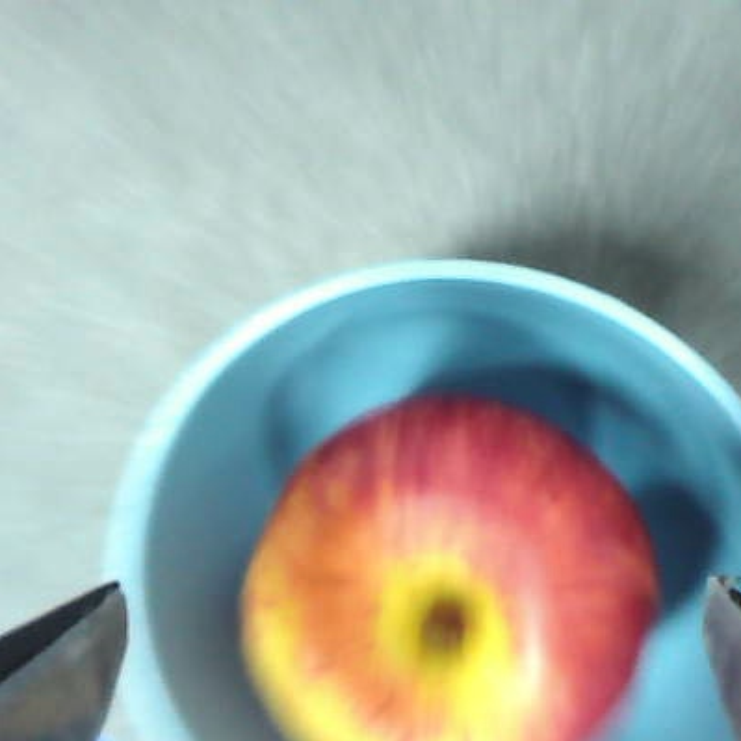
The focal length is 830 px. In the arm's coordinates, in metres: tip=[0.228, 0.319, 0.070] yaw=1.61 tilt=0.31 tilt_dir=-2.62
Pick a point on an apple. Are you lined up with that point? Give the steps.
Apple: pixel (452, 598)
Going straight down, the gripper lands at: (433, 591)
Offset right in the image ≈ 0.004 m
Offset up in the image ≈ -0.001 m
Image right, in the arm's axes = (cos(yaw), sin(yaw)) = (cos(1.61), sin(1.61)) = (-0.039, 0.999)
Image up, in the arm's axes = (-sin(yaw), cos(yaw)) = (-0.999, -0.039)
Move = offset right × image right + offset up × image up = 0.004 × (-0.039, 0.999) + (-0.001) × (-0.999, -0.039) = (0.001, 0.004) m
New position = tip + move = (0.228, 0.319) + (0.001, 0.004) = (0.229, 0.323) m
Length of the move = √(0.001² + 0.004²) = 0.004 m
Lined up (within 0.02 m)? 0.004 < 0.02, so yes
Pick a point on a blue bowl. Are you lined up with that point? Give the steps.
Blue bowl: pixel (357, 342)
Going straight down, the gripper lands at: (433, 591)
Offset right in the image ≈ -0.019 m
Offset up in the image ≈ 0.043 m
Image right, in the arm's axes = (cos(yaw), sin(yaw)) = (cos(1.61), sin(1.61)) = (-0.039, 0.999)
Image up, in the arm's axes = (-sin(yaw), cos(yaw)) = (-0.999, -0.039)
Move = offset right × image right + offset up × image up = -0.019 × (-0.039, 0.999) + 0.043 × (-0.999, -0.039) = (-0.042, -0.021) m
New position = tip + move = (0.228, 0.319) + (-0.042, -0.021) = (0.186, 0.298) m
Length of the move = √((-0.042)² + (-0.021)²) = 0.047 m
Lined up (within 0.02 m)? 0.047 ≥ 0.02, so no
